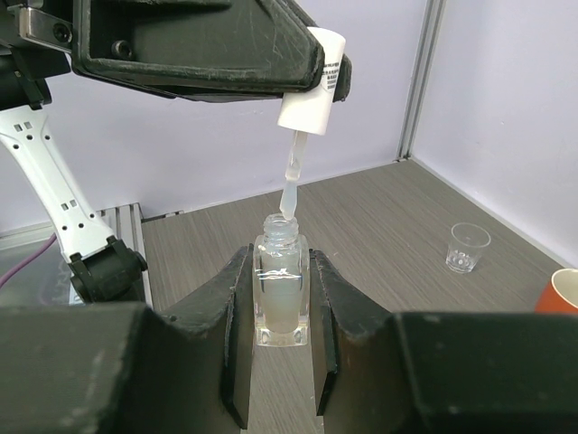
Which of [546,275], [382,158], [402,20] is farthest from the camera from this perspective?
[382,158]

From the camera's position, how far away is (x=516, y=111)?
692 mm

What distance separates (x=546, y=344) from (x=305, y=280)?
0.322ft

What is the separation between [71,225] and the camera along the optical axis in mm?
443

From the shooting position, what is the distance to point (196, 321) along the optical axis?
7.2 centimetres

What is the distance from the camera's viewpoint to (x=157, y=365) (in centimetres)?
4.6

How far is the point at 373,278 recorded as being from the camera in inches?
24.45

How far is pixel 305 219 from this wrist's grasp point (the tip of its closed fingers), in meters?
0.604

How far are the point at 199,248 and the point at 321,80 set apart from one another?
0.612 metres

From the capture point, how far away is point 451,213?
0.766 metres

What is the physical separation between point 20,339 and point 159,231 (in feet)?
2.401

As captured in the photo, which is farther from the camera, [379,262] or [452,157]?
[452,157]

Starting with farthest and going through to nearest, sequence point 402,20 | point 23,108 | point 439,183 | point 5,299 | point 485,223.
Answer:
point 439,183, point 402,20, point 485,223, point 5,299, point 23,108

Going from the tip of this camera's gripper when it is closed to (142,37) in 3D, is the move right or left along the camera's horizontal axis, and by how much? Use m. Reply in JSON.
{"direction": "left", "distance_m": 0.050}

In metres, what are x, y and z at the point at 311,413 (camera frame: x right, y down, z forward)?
(0.026, 0.247, 0.440)

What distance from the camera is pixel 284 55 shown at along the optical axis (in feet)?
0.340

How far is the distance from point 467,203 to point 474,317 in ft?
2.803

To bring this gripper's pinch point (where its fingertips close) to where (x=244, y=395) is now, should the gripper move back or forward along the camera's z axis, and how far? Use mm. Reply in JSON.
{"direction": "back", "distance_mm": 46}

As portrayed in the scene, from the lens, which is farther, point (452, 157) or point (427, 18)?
point (452, 157)

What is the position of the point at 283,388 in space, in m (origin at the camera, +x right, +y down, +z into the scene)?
(-0.010, 0.228, 0.467)

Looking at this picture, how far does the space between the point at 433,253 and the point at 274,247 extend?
0.611 meters

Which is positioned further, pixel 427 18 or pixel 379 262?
pixel 427 18

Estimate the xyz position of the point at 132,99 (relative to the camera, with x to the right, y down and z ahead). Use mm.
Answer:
(-297, -221, 661)

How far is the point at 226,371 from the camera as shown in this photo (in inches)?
2.98

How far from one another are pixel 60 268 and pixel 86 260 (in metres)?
0.246

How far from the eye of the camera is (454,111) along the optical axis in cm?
83.1

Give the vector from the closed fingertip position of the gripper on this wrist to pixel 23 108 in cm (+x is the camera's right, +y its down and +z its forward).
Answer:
(-31.1, -14.4, 26.1)
